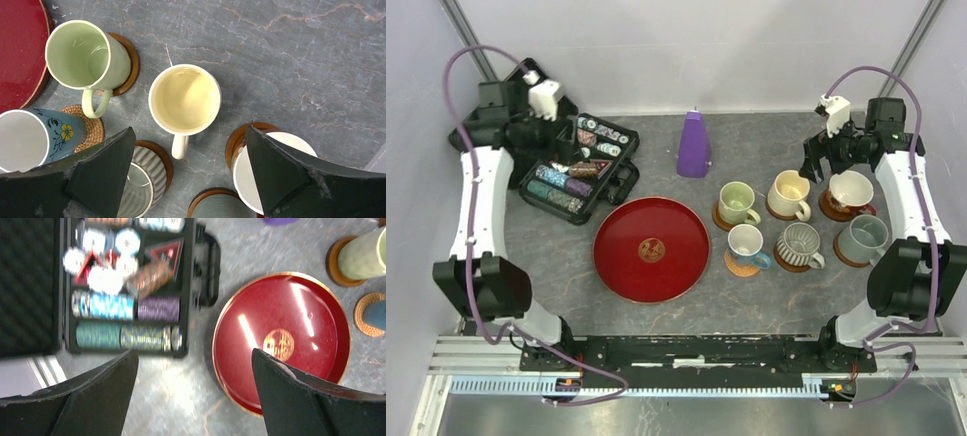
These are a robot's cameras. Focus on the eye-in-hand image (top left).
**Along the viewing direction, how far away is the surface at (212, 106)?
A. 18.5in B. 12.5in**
B

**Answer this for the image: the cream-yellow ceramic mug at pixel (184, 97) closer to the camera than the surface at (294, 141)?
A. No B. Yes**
A

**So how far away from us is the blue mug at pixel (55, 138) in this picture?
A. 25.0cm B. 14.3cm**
A

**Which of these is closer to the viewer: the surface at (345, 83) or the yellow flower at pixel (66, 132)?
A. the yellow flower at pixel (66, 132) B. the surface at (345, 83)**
A

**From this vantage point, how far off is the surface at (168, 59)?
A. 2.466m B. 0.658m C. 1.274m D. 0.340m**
D

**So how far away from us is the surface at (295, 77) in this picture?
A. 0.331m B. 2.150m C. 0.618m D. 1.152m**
A

